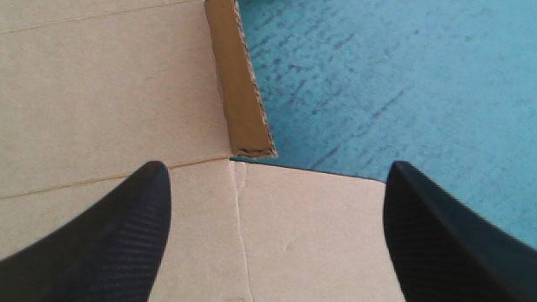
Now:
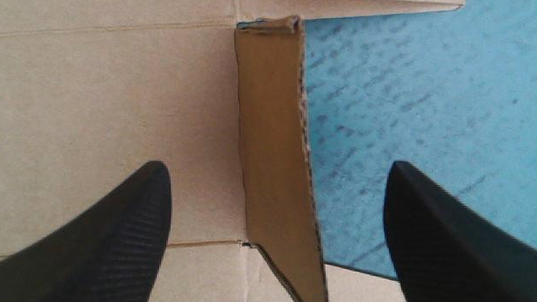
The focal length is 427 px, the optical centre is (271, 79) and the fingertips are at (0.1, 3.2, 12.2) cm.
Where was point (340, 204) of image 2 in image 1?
[299, 123]
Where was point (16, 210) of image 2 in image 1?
[59, 153]
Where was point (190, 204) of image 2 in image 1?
[188, 133]
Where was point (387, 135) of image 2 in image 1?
[326, 68]
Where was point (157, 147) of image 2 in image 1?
[158, 94]
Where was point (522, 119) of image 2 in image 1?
[424, 45]
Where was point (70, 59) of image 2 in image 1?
[88, 37]
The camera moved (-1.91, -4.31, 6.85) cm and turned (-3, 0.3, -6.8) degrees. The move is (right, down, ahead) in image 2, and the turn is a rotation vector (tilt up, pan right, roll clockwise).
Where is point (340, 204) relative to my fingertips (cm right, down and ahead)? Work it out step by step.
Match in image 1: (299, 123)
Lens distortion: small
With the camera's turn undone = (299, 123) rotated by (3, -0.3, 6.8) degrees = (293, 103)
Disparity in y = 103 - 204 = -101 px
Pixels from centre = 103 - 79 = 24 px
Depth = (focal length · move down - pixels from centre · move ahead) / disparity = (427 · (-4.31) - 24 · 6.85) / (-101) = (-1840.37 - 164.4) / (-101) = -2004.77 / (-101) = 19.8 cm
Right of the camera = (x - centre x) · depth / focal length = (340 - 271) · 19.8 / 427 = 3.2 cm
Down from the camera = (y - centre y) · depth / focal length = (204 - 79) · 19.8 / 427 = 5.8 cm
Offset = (right, down, depth) - fingertips = (3.2, 5.8, 19.8) - (0.1, 3.2, 12.2) = (3.1, 2.6, 7.6) cm
Is that point where the fingertips would close? no
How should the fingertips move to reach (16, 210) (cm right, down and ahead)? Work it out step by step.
Match in image 1: (59, 153)
Lens distortion: small
With the camera's turn undone = (59, 153) rotated by (3, -0.3, 6.8) degrees = (52, 105)
Disparity in y = 105 - 210 = -105 px
Pixels from centre = 105 - 79 = 26 px
Depth = (focal length · move down - pixels from centre · move ahead) / disparity = (427 · (-4.31) - 26 · 6.85) / (-105) = (-1840.37 - 178.1) / (-105) = -2018.47 / (-105) = 19.2 cm
Right of the camera ≈ -11.3 cm
Down from the camera ≈ 5.8 cm
Offset = (right, down, depth) - fingertips = (-11.3, 5.8, 19.2) - (0.1, 3.2, 12.2) = (-11.4, 2.6, 7.0) cm
Is that point where the fingertips would close? no
